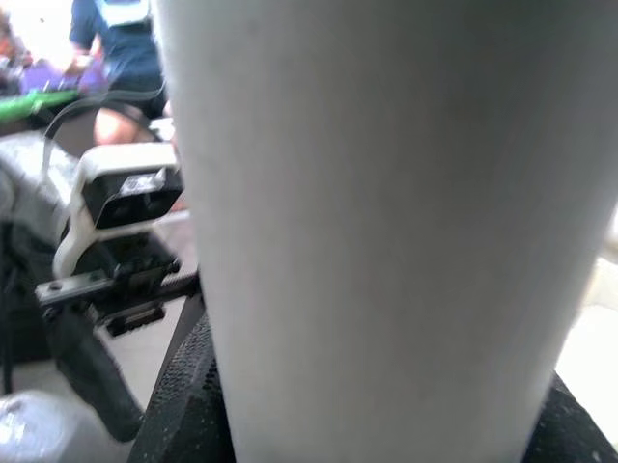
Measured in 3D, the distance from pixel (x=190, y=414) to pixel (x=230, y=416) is six millimetres.
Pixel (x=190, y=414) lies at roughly sixty millimetres from the camera.
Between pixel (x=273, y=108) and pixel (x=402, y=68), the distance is fourteen millimetres.
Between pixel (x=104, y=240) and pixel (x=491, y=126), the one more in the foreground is pixel (x=491, y=126).
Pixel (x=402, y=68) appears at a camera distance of thirty-nine millimetres.
